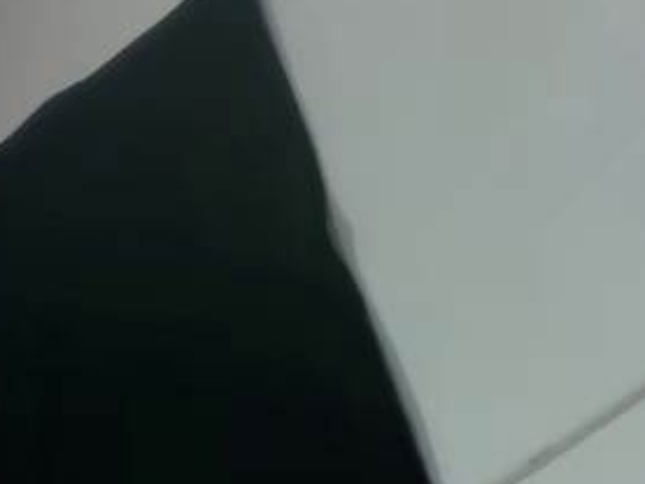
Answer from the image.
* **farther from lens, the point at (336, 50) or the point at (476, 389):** point at (336, 50)
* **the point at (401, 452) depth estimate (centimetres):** 32.4
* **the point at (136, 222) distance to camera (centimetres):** 48.3
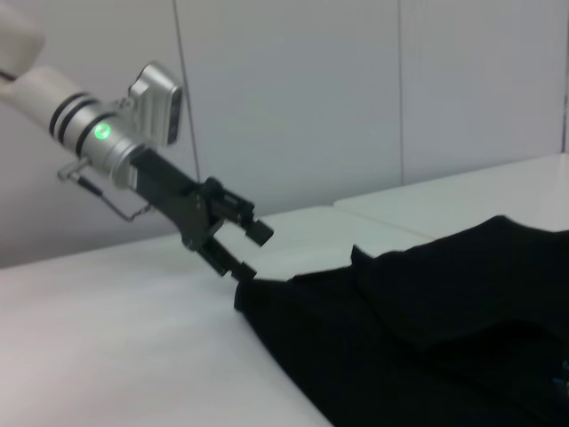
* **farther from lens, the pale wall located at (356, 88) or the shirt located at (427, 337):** pale wall
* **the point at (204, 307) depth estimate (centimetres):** 52.9
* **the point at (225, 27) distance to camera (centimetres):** 78.3
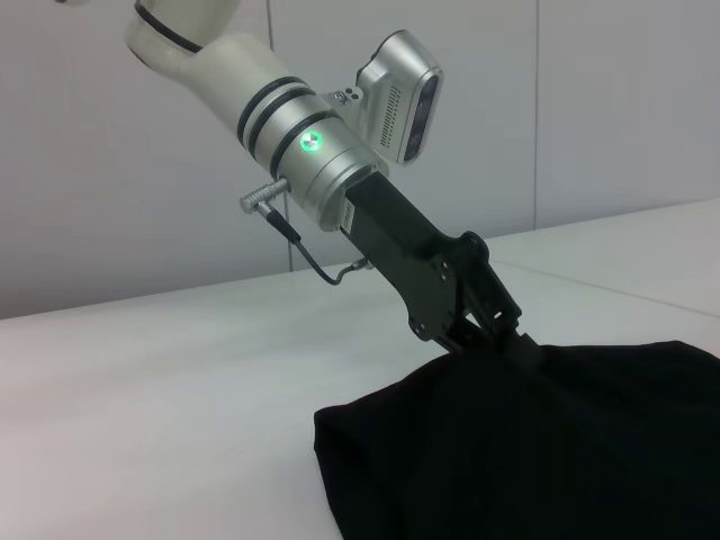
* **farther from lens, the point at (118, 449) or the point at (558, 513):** point at (118, 449)
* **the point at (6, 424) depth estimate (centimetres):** 44.0
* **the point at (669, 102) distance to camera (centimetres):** 107.1
